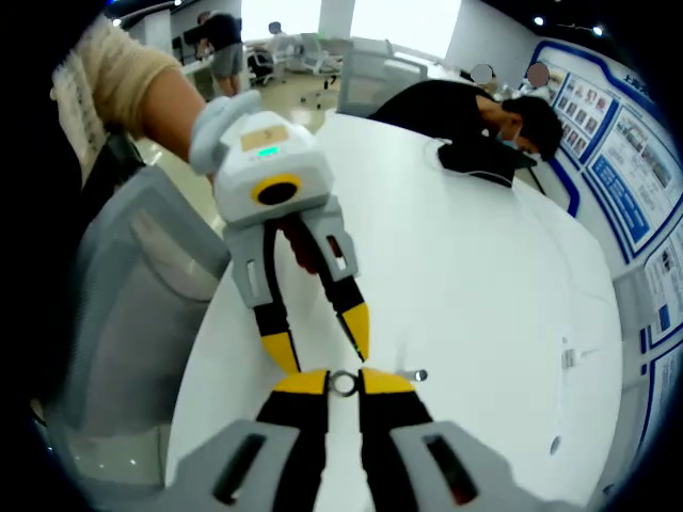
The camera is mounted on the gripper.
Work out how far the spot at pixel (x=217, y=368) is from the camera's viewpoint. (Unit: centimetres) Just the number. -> 20.1
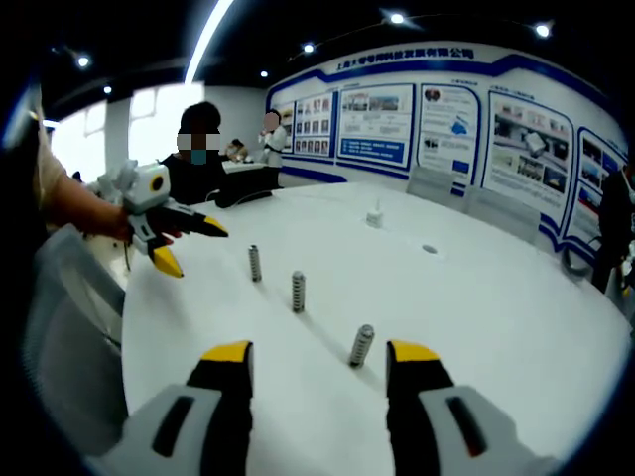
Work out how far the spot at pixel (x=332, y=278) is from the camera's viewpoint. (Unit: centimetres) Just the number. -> 33.2
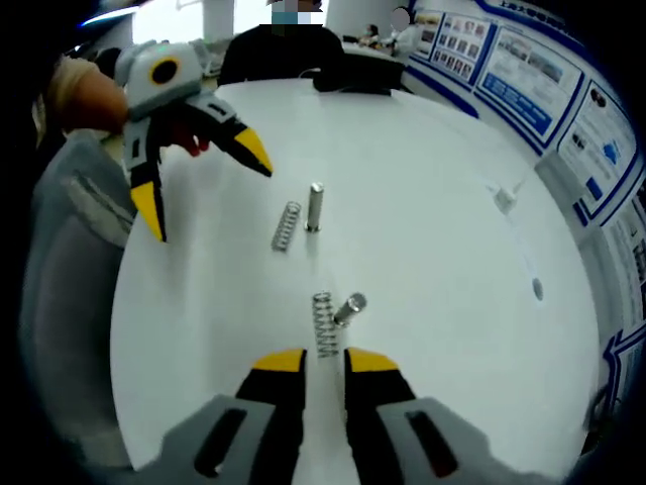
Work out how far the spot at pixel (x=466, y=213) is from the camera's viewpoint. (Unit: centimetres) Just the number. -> 26.4
